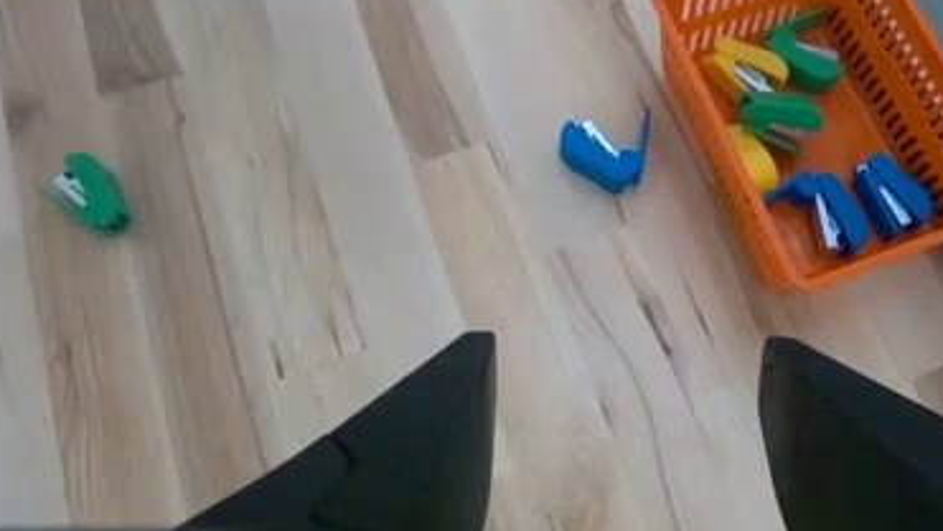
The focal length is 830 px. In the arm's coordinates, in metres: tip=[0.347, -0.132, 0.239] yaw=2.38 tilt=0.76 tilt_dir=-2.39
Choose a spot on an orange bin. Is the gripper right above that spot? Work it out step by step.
Orange bin: at (898, 110)
Where the gripper would land: (544, 507)
Error right in the picture ≈ 0.166 m
Error up in the picture ≈ 0.178 m
Picture right, in the arm's axes = (cos(yaw), sin(yaw)) = (cos(2.38), sin(2.38)) = (-0.724, 0.690)
Picture up, in the arm's axes = (-sin(yaw), cos(yaw)) = (-0.690, -0.724)
Move = error right * picture right + error up * picture up = 0.166 * (-0.724, 0.690) + 0.178 * (-0.690, -0.724) = (-0.243, -0.014) m
Target = tip + move = (0.347, -0.132) + (-0.243, -0.014) = (0.104, -0.146) m
Length of the move = sqrt((-0.243)^2 + (-0.014)^2) = 0.243 m
Lined up (within 0.02 m)? 0.243 >= 0.02, so no
